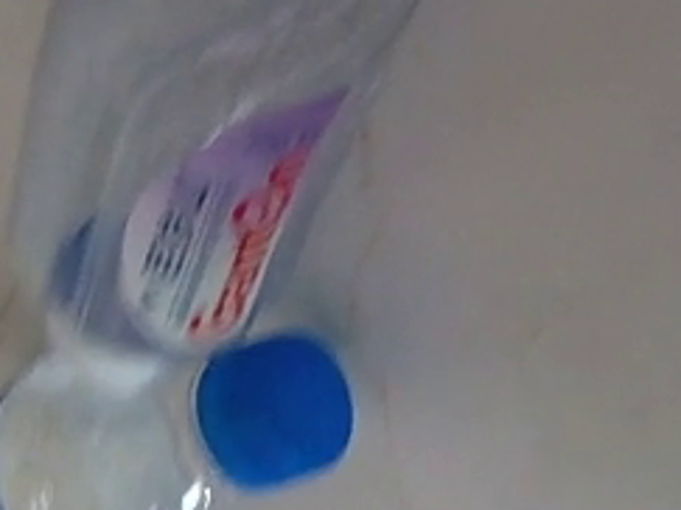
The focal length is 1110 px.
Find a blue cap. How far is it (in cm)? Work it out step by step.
Position in the image: (270, 402)
Opposite edges: (202, 435), (345, 387)
Span in pixels = √((345 − 202)² + (435 − 387)²) = 151 px
Physical span ≈ 3.1 cm
Distance from the camera = focal length × physical span / span in pixels = 1110 × 3.1 / 151 = 22.8 cm
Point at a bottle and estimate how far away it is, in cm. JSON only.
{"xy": [65, 486], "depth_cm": 23.7}
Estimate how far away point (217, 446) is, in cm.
21.9
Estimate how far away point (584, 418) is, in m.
0.217
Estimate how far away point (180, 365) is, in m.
0.224
